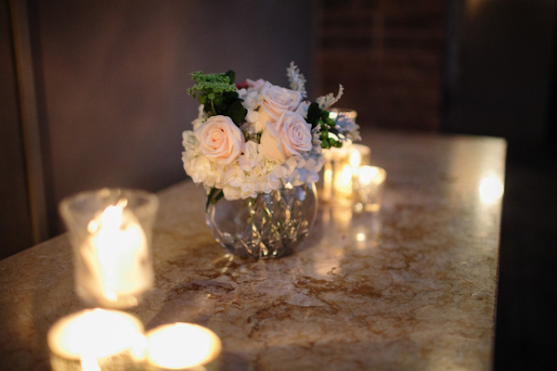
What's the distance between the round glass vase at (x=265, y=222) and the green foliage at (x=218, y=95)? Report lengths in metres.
0.182 m
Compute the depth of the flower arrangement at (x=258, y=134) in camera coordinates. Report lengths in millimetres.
929 mm
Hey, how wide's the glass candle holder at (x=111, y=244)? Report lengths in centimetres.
8.9 cm
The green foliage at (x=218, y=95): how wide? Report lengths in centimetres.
5.9 cm
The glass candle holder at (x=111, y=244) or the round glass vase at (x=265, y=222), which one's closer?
The glass candle holder
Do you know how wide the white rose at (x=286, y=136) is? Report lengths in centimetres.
6.4 cm
